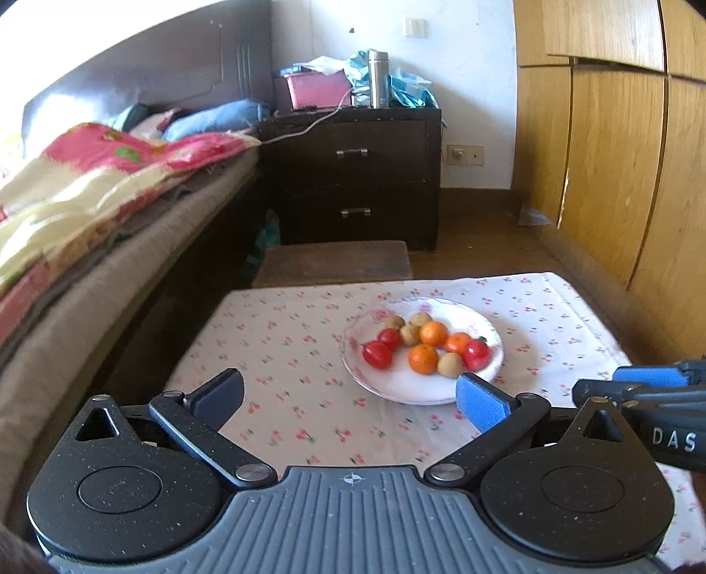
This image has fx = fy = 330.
| farther from lens, the spot at x=477, y=393 or the spot at x=283, y=126 | The spot at x=283, y=126. |
| farther from lens, the spot at x=499, y=289 or the spot at x=410, y=29 | The spot at x=410, y=29. |
| farther from lens, the spot at x=506, y=106 or the spot at x=403, y=163 | The spot at x=506, y=106. |
| measured distance the spot at x=506, y=106 to the spot at x=477, y=393 | 1.483 m. |
| the spot at x=499, y=289 / the spot at x=362, y=153 distance | 0.653 m. |
| the spot at x=362, y=153 camera depth | 0.939 m. |
